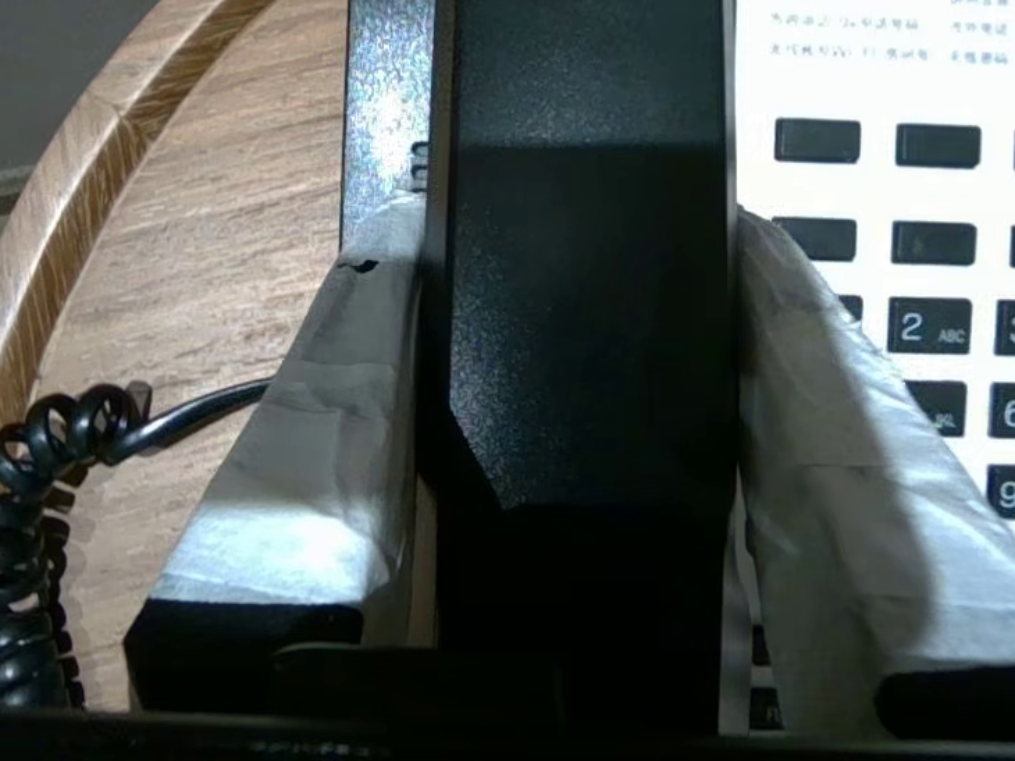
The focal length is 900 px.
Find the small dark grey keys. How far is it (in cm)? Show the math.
Position in the image: (928, 324)
Endpoints: (889, 324), (970, 327)
Size in pixels = √((970 - 889)² + (327 - 324)²) = 81 px
Real size ≈ 1.5 cm
Depth = focal length · real size / size in pixels = 900 · 1.5 / 81 = 16.7 cm
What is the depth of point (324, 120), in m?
0.213
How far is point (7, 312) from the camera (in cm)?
20.1
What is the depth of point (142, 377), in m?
0.205
